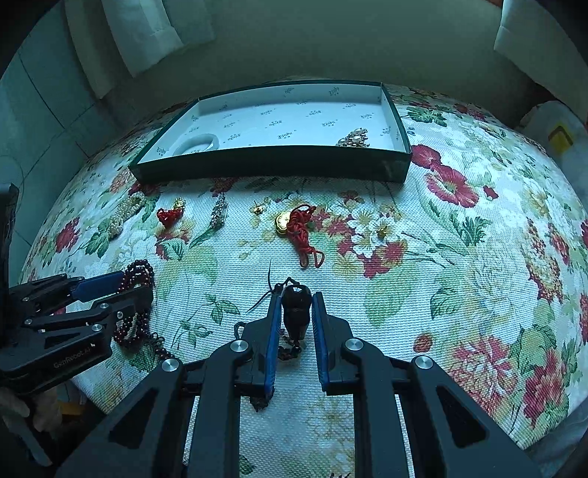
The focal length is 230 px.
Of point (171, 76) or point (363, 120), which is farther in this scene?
point (171, 76)

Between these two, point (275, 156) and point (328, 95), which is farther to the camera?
point (328, 95)

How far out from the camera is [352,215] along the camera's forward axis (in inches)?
7.07

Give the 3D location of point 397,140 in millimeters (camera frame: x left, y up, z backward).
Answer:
(-110, 106, -210)

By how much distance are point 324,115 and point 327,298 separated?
25.4 cm

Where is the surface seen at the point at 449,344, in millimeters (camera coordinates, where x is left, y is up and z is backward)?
(-100, -68, -110)

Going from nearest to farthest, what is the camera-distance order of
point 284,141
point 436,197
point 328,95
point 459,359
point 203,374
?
1. point 203,374
2. point 459,359
3. point 436,197
4. point 284,141
5. point 328,95

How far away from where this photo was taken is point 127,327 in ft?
0.45

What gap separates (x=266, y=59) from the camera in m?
0.45

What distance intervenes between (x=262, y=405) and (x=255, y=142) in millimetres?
269

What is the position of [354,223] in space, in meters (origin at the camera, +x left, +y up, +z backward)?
(-0.047, 0.012, -0.174)

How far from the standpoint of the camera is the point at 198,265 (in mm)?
171

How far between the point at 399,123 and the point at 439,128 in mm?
117

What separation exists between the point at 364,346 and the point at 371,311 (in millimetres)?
66

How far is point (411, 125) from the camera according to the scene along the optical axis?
0.26 m

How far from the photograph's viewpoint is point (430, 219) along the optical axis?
6.57 inches

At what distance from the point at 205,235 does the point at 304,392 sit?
14.6 cm

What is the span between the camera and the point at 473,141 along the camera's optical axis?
0.23m

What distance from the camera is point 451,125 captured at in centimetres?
25.7

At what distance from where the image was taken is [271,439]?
0.09 metres

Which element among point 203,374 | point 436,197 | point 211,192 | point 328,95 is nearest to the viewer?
point 203,374

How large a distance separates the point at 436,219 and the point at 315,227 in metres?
0.10

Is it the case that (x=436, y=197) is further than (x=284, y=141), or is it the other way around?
(x=284, y=141)
